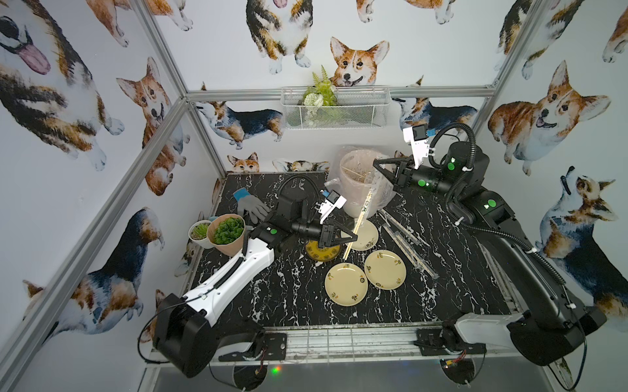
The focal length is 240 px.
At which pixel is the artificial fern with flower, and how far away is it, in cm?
(321, 103), 83.1 cm
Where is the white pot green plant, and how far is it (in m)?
(198, 230), 0.895 m
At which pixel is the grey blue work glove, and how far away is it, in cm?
(245, 202), 113.7 cm
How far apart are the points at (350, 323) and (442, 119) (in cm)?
90.9
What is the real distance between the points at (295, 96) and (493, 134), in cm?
81.8
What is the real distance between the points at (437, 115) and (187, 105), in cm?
101.9
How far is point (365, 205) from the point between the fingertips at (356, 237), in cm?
8.9
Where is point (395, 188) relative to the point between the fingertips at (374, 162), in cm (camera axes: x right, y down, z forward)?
3.6, 6.6, -5.7
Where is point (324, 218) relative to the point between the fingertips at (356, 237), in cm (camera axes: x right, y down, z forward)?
-8.4, -5.4, -3.0
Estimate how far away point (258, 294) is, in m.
0.859
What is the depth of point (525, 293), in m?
0.431
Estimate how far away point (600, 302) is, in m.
0.615
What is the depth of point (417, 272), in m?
0.906
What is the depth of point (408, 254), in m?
0.946
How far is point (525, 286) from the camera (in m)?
0.425
